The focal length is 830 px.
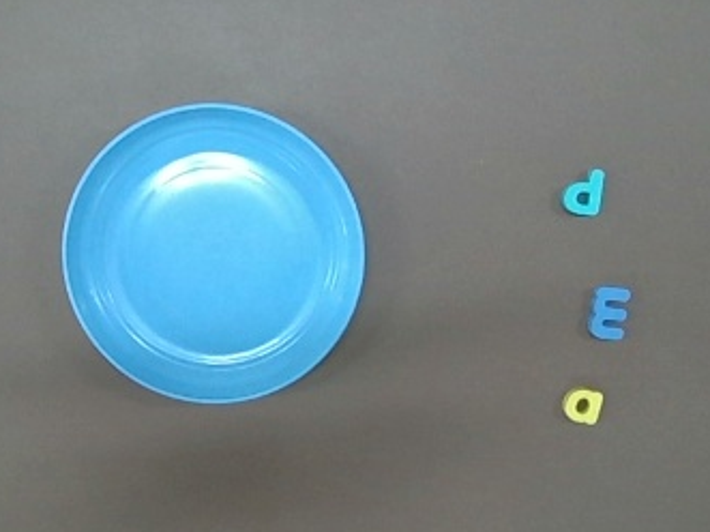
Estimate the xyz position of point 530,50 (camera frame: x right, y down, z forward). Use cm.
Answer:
(11.6, -14.3, 57.3)

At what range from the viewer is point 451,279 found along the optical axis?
58.4 centimetres

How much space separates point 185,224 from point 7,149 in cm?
12.9

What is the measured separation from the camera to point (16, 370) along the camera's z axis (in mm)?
557

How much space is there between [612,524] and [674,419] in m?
0.089

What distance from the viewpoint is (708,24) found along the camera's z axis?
0.584 metres

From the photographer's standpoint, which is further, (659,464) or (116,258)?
(659,464)

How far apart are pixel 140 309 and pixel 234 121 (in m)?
0.142

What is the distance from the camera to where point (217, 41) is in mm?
549

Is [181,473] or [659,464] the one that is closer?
[181,473]

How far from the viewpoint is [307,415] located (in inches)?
22.96

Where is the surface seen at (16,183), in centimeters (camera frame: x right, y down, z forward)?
(-22.8, -5.6, 54.4)

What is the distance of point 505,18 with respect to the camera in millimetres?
568

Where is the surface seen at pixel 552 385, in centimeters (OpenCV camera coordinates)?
(13.9, 8.5, 60.0)

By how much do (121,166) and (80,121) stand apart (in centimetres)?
4.3

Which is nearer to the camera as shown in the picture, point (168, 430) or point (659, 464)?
point (168, 430)

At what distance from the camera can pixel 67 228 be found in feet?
1.715

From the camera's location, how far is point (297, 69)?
557 millimetres

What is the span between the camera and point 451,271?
58.3cm

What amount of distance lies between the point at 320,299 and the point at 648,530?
30.1cm

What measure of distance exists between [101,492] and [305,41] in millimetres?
343
